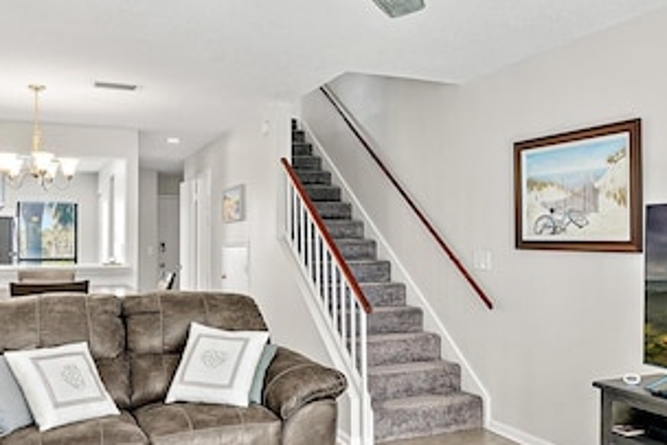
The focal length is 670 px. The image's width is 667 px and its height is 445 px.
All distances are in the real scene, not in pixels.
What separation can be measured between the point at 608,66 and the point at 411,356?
8.11 feet

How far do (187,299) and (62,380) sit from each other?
2.79 feet

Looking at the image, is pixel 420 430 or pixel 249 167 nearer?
pixel 420 430

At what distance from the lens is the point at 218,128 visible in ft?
22.9

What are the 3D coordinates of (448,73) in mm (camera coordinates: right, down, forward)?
(792, -1013, 4650)

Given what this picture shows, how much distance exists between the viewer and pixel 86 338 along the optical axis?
337 centimetres

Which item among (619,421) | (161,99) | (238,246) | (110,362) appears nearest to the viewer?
(619,421)

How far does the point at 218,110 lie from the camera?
6068 mm

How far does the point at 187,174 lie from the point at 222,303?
233 inches

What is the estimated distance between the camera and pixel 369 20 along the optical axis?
3.61 meters

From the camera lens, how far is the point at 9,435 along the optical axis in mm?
2790

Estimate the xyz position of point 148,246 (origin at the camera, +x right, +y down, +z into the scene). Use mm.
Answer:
(-2836, 388, 10356)

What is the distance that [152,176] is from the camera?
34.0 feet

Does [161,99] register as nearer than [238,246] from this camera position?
Yes

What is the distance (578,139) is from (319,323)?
2.13 meters

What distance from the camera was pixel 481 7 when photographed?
3370 mm

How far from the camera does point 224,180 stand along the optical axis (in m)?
7.40

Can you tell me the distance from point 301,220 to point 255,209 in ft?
3.50

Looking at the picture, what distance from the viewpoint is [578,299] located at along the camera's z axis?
3.84 m

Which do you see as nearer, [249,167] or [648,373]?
[648,373]

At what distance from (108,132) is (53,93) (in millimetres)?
1624

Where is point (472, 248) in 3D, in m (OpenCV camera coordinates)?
(0.99, 0.19, 4.75)

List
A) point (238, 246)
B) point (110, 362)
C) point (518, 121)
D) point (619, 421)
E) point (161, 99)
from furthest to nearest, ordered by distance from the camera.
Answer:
point (238, 246) > point (161, 99) > point (518, 121) > point (110, 362) > point (619, 421)
